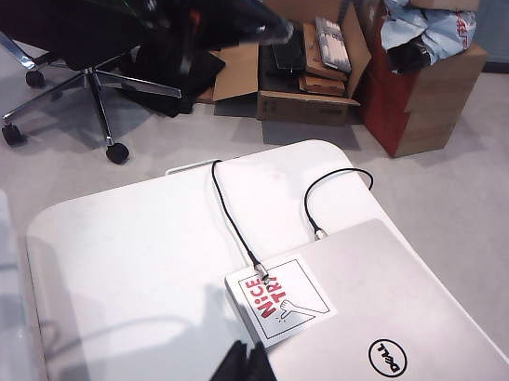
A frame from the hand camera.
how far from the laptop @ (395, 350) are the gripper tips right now 390 mm.
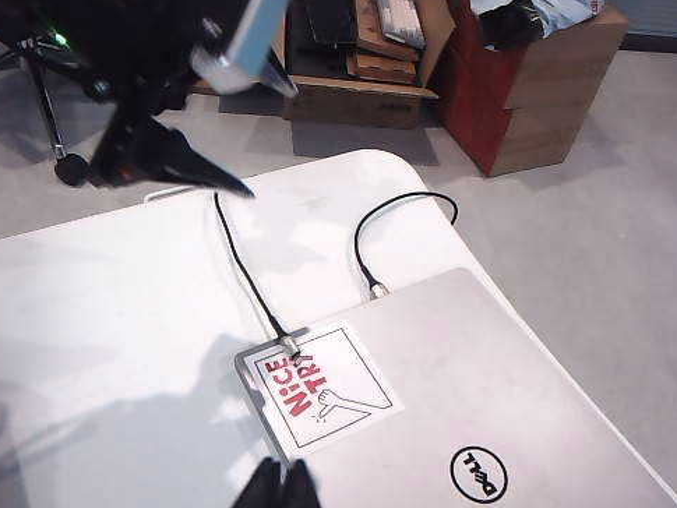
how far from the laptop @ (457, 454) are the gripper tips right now 382 mm.
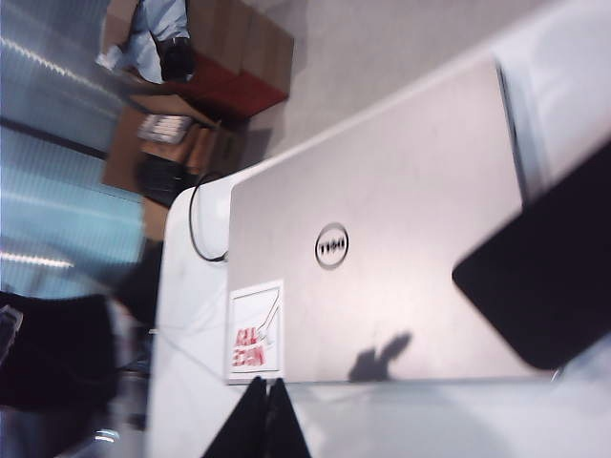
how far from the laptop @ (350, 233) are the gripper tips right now 280 mm.
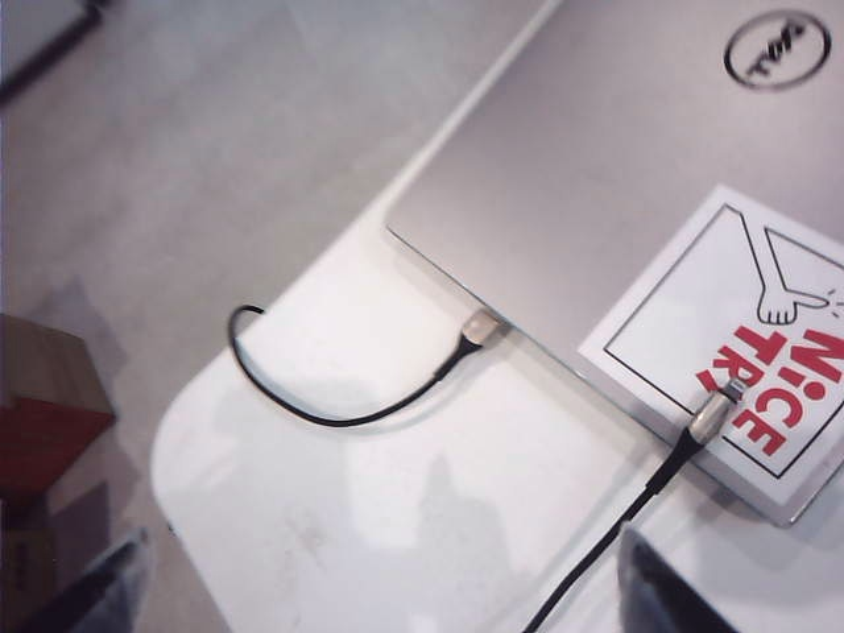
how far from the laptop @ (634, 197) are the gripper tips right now 215 mm.
